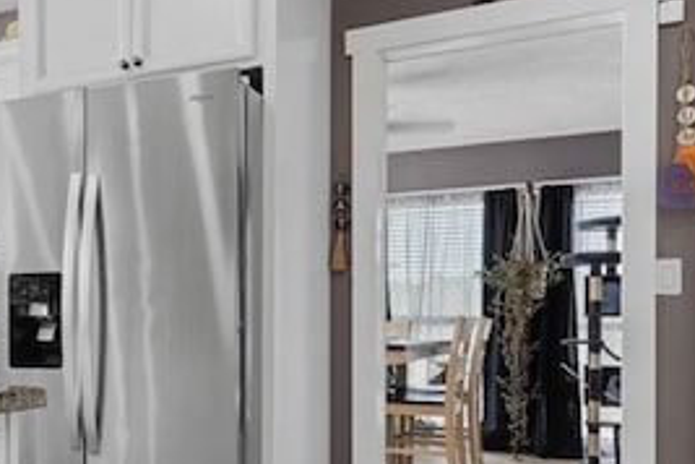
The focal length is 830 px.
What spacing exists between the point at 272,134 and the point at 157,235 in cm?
49

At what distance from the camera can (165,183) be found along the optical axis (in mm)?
2564

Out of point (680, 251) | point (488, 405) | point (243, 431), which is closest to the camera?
point (243, 431)

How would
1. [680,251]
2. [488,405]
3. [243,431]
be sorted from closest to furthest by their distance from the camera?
[243,431]
[680,251]
[488,405]

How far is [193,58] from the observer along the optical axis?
2792mm

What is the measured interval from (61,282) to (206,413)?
26.3 inches

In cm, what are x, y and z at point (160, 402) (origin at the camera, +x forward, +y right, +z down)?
(252, -58, 53)

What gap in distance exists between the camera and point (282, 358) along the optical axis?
270cm

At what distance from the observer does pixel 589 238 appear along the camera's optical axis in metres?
7.31

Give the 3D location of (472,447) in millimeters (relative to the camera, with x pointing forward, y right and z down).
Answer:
(4957, 695, 1249)

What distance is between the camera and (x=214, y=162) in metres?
2.52

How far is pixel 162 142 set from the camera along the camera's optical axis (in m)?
2.57

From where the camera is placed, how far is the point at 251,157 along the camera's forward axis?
103 inches

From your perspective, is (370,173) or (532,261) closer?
(370,173)

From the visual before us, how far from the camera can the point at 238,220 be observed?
2.51 metres

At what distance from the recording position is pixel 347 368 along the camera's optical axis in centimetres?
318

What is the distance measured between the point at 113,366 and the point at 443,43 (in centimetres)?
167

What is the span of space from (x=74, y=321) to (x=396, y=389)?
127 inches

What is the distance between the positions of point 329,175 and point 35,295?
1.21m

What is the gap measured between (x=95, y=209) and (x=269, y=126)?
616mm

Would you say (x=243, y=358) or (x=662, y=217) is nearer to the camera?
(x=243, y=358)

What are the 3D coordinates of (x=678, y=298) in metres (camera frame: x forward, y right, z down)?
(2.95, 1.03, 0.23)
